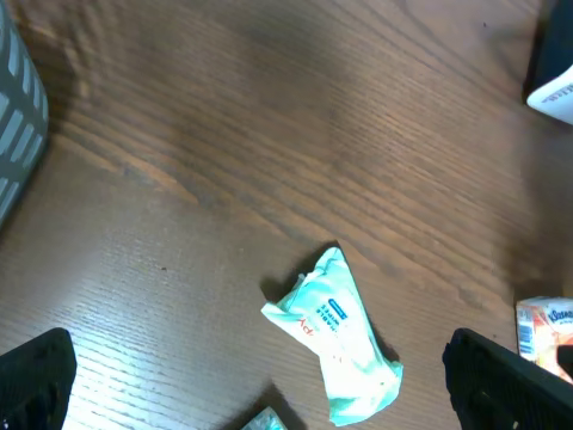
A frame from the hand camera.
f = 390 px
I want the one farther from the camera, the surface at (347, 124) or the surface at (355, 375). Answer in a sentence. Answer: It would be the surface at (347, 124).
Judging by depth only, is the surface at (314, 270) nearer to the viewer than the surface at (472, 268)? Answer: yes
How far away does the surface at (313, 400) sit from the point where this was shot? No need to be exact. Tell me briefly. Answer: Depth: 0.31 m.
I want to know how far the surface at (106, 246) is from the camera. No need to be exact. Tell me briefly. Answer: About 0.27 m from the camera.
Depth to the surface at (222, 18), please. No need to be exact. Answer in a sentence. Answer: That's 0.31 m.
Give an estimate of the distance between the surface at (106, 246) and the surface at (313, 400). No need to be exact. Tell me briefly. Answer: Close to 0.20 m.
